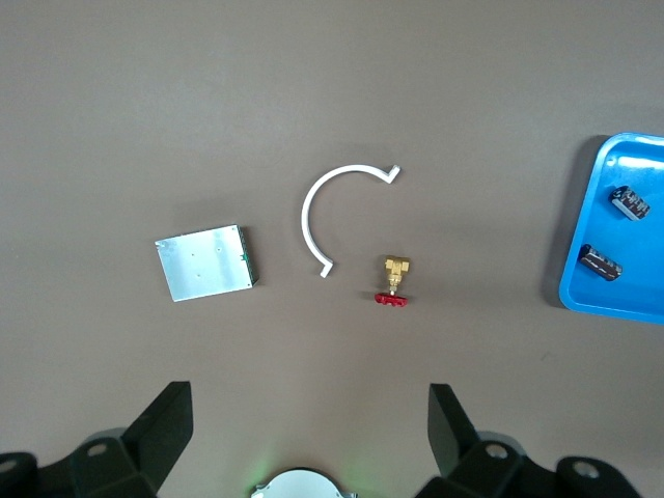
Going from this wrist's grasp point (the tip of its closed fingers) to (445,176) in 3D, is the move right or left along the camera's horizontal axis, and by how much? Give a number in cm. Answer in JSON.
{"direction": "right", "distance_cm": 17.5}

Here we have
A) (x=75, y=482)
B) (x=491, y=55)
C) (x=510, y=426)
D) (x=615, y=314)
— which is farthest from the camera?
(x=510, y=426)

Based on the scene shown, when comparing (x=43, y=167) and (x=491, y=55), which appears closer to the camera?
(x=491, y=55)

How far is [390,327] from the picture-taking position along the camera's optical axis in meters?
0.655

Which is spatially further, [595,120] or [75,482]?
[595,120]

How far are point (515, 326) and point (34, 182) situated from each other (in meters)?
0.796

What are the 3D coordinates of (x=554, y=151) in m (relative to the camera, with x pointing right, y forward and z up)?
(0.321, 0.585, 0.149)

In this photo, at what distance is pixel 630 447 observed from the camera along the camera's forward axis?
686 millimetres

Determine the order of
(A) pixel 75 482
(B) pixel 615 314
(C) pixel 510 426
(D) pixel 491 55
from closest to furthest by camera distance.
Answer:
(A) pixel 75 482
(D) pixel 491 55
(B) pixel 615 314
(C) pixel 510 426

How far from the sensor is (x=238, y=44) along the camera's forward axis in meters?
0.569

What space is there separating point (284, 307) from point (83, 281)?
0.337m

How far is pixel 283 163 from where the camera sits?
23.77 inches

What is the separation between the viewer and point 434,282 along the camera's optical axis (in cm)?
63.5

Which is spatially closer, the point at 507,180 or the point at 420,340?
the point at 507,180

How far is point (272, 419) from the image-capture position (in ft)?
2.305

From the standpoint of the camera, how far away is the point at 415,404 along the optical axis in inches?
26.94

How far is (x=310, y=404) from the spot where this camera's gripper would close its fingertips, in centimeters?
56.5

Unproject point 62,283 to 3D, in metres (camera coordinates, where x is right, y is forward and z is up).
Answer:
(-0.452, 0.662, -0.050)

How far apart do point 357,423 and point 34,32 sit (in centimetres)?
78.4

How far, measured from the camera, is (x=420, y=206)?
610mm

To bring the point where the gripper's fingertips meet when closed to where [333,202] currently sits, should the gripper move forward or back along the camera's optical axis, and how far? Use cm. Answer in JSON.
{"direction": "forward", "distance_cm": 44.9}

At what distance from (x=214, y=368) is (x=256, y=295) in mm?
155

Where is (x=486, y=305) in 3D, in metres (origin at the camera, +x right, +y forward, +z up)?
(0.241, 0.640, -0.083)

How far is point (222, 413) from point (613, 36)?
835 millimetres

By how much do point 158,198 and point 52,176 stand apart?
17.0 cm

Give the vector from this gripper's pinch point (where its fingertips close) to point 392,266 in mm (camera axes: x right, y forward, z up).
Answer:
(96, 441, 43)

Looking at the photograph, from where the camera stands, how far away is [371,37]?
56.1 cm
